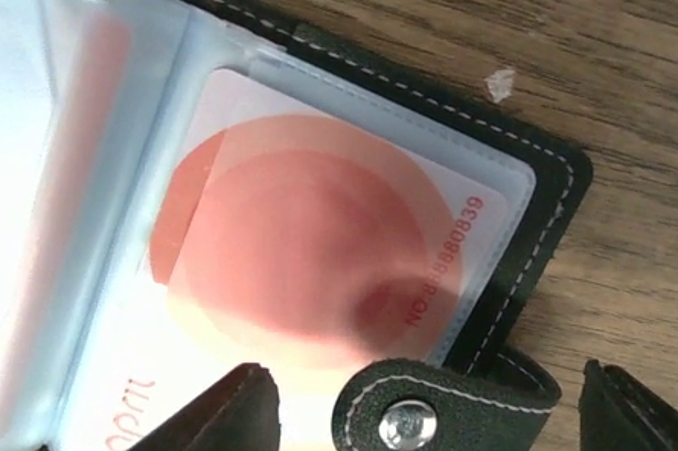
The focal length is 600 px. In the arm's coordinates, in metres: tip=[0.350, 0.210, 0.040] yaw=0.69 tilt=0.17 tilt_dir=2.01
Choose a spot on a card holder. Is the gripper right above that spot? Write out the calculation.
Card holder: pixel (482, 384)
Where the gripper would land: (429, 390)
Error right in the picture: about 0.009 m
Error up in the picture: about -0.003 m
Picture right, in the arm's axes = (cos(yaw), sin(yaw)) = (cos(0.69), sin(0.69)) = (0.771, 0.637)
Picture up, in the arm's axes = (-sin(yaw), cos(yaw)) = (-0.637, 0.771)
Move = error right * picture right + error up * picture up = 0.009 * (0.771, 0.637) + (-0.003) * (-0.637, 0.771) = (0.009, 0.003) m
Target = tip + move = (0.350, 0.210) + (0.009, 0.003) = (0.359, 0.213) m
Length of the move = sqrt(0.009^2 + 0.003^2) = 0.009 m
Lined up (within 0.02 m)? 0.009 < 0.02, so yes
